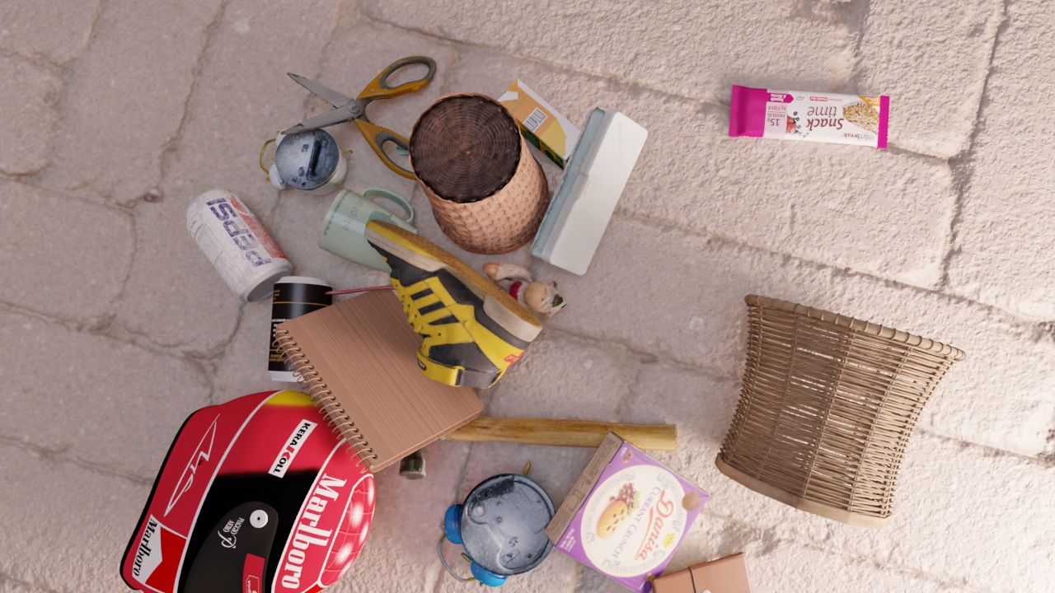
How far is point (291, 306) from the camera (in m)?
0.91
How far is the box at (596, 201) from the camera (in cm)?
92.0
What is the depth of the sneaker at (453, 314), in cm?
87.9
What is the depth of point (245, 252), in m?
0.92
